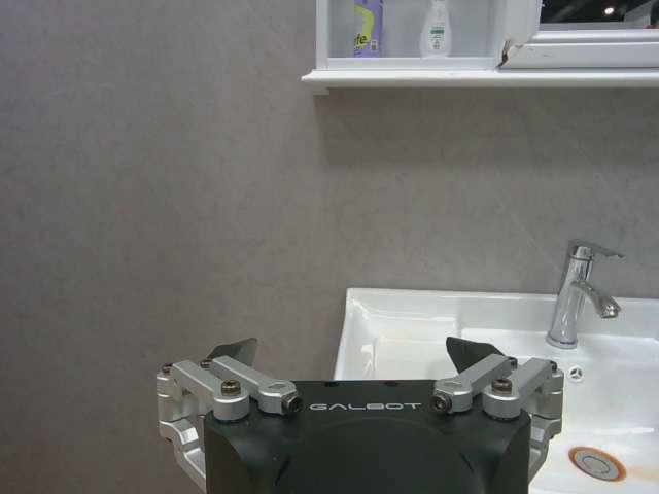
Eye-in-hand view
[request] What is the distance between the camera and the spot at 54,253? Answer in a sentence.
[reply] The picture puts the spot at 54,253 at a depth of 34.0 in.
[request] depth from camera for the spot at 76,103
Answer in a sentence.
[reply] The picture puts the spot at 76,103 at a depth of 30.7 in.
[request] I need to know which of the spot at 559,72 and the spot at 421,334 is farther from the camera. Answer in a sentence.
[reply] Between the spot at 559,72 and the spot at 421,334, the object deeper in the scene is the spot at 421,334.
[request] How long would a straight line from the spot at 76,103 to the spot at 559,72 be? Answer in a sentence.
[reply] As the crow flies, the spot at 76,103 to the spot at 559,72 is 33.5 in.
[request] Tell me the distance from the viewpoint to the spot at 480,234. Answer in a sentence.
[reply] The spot at 480,234 is at a depth of 30.2 in.
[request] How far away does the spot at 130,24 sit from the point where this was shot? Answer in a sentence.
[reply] Along the camera's viewing axis, the spot at 130,24 is 29.0 in out.
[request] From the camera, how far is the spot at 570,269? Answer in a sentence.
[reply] The z-distance from the camera to the spot at 570,269 is 26.7 in.
